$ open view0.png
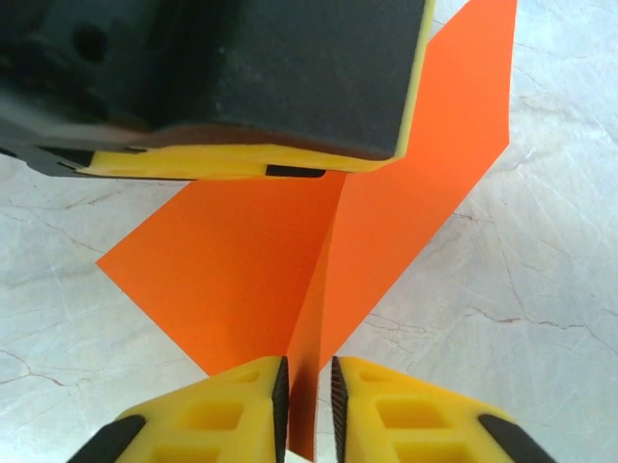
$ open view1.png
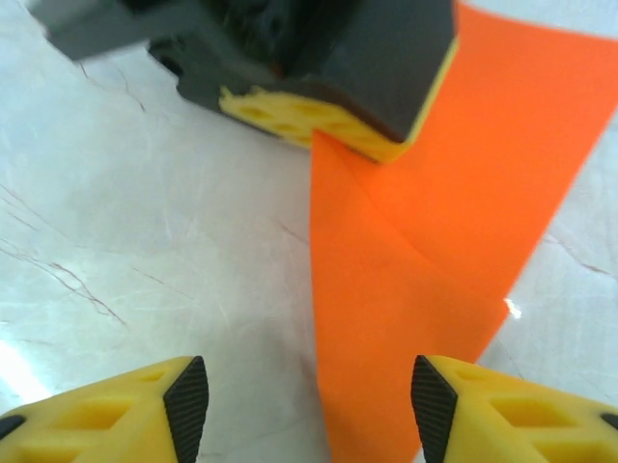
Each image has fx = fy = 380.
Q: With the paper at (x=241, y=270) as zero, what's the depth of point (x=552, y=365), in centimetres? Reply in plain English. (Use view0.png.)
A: Measured from the camera, point (x=552, y=365) sits behind the paper at (x=241, y=270) by 2.5 centimetres.
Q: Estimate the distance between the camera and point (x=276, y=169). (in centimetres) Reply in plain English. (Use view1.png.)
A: Judging by eye, point (x=276, y=169) is 15.1 centimetres from the camera.
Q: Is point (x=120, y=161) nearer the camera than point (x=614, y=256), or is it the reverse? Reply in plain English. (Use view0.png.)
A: For point (x=120, y=161) versus point (x=614, y=256), closer to the camera is point (x=120, y=161).
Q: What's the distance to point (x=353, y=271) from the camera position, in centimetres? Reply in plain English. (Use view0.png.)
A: Point (x=353, y=271) appears at a camera distance of 17.2 centimetres.
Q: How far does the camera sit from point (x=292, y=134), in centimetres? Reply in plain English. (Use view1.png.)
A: From where the picture was taken, point (x=292, y=134) is about 11.7 centimetres away.
